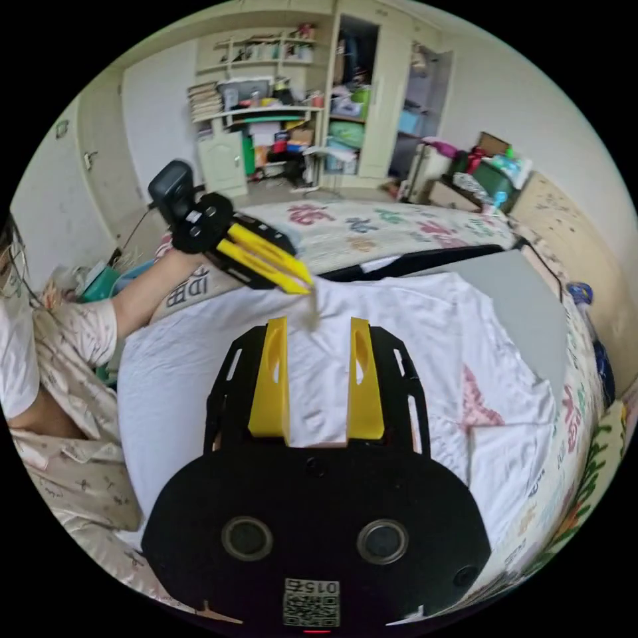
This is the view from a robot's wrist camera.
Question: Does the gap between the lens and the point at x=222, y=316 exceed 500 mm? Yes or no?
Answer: no

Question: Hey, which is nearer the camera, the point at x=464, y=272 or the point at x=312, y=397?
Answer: the point at x=312, y=397

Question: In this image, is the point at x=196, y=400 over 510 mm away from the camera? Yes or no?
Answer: no

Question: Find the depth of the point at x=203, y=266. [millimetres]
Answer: 384 mm

